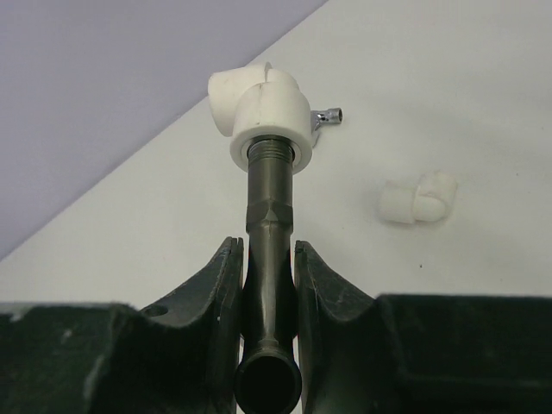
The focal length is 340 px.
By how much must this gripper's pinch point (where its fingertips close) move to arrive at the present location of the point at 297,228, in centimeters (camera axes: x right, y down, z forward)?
(2.6, 0.3, 22.2)

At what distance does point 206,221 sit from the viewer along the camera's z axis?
1.455 feet

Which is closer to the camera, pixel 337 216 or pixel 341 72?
pixel 337 216

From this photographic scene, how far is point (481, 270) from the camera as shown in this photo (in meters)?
0.27

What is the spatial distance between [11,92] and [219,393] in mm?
610

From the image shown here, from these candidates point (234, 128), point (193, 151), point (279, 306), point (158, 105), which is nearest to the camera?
point (279, 306)

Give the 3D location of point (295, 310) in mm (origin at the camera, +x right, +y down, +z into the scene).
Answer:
(6, 35, 115)

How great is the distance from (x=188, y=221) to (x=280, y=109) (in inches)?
13.46

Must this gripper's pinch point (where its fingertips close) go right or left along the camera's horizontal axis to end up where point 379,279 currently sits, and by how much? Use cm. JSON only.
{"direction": "right", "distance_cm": 9.4}

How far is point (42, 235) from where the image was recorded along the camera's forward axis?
614mm

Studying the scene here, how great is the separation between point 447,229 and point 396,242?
4.5cm

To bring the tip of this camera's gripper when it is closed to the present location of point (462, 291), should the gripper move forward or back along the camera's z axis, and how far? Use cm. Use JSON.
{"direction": "forward", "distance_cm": 11.5}

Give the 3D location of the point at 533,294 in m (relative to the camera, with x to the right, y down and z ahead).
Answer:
(0.186, 0.062, 0.243)

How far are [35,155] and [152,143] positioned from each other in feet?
0.62

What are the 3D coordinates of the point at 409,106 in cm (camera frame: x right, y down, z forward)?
(16.2, -12.5, 41.2)

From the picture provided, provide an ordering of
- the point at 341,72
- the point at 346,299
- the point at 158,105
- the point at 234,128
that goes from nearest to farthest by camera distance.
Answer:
the point at 346,299
the point at 234,128
the point at 341,72
the point at 158,105

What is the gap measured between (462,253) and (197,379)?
279mm

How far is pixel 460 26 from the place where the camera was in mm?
466

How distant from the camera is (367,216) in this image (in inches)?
13.47

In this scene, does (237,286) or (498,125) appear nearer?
(237,286)

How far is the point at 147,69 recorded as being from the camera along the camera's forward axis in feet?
1.92

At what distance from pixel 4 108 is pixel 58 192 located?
158 millimetres

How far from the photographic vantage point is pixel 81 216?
1.949ft

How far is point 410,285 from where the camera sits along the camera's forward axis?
284mm

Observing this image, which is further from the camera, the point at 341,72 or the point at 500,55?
the point at 341,72

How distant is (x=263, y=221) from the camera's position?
0.13 m

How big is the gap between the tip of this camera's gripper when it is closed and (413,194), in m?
0.19
